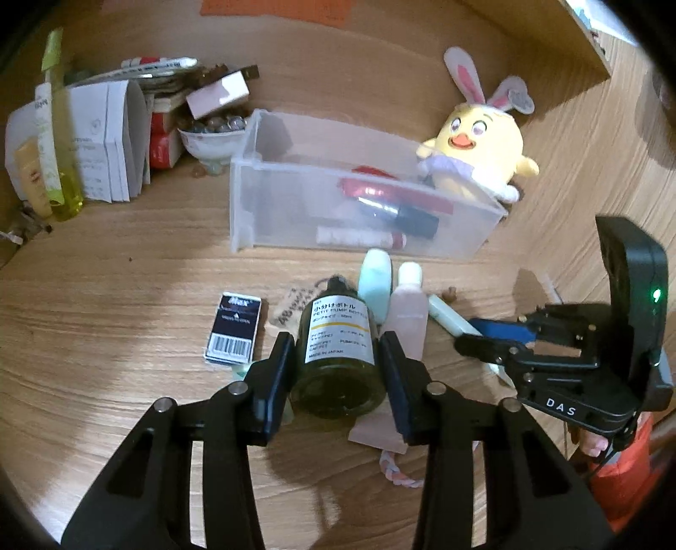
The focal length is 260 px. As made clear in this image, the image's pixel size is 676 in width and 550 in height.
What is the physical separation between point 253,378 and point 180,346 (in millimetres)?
82

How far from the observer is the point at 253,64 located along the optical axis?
0.26 metres

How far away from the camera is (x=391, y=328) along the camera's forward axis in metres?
0.17

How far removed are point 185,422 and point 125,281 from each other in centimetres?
14.5

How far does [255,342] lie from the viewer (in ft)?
0.49

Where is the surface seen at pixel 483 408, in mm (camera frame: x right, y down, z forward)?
(48, 44, 67)

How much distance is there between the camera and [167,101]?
187 millimetres

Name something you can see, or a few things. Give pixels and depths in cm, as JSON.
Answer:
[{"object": "tube", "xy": [448, 315], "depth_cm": 18.5}, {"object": "dark green pump bottle", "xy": [338, 326], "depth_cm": 10.8}, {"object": "small black box", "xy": [235, 330], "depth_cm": 14.2}, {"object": "bowl", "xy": [211, 140], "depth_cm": 23.9}, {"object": "plush chick", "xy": [478, 148], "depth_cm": 30.0}]

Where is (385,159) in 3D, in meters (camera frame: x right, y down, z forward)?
(0.065, -0.155, 0.325)

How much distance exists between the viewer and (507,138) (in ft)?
0.92

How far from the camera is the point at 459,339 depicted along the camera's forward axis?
176mm

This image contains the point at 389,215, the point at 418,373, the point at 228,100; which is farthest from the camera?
the point at 228,100

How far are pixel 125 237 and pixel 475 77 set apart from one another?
20.54 inches

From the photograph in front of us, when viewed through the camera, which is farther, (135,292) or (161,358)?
(135,292)

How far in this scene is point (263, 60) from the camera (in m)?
0.26

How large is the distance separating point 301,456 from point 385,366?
69mm

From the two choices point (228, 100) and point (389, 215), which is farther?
point (228, 100)

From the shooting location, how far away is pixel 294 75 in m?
0.29
